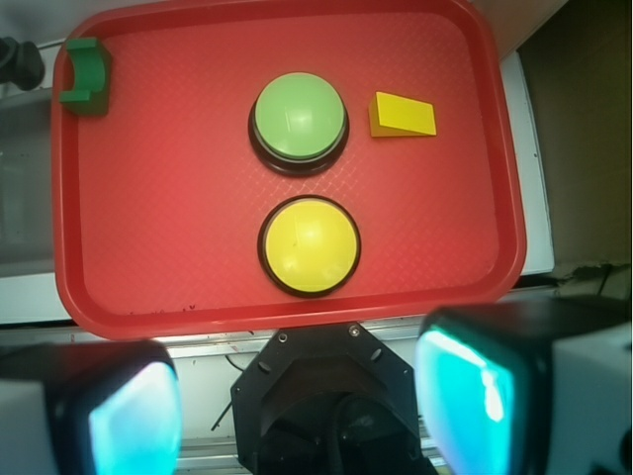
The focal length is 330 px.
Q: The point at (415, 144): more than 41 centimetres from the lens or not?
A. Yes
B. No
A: B.
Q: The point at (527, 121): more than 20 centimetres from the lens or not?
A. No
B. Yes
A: B.
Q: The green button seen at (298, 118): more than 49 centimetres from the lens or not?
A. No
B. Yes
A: A.
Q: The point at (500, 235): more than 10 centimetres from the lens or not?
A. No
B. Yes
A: B.
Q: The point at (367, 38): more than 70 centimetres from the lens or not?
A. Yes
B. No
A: B.
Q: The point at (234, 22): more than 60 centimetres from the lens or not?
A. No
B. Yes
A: A.
